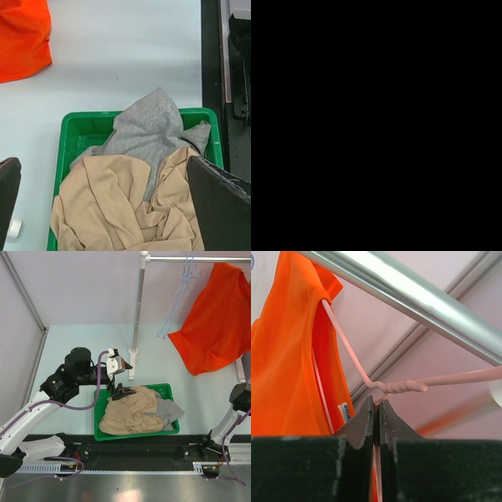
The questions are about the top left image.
From the end effector fingertips to the green basket at (78, 127) it is 35.7 centimeters.
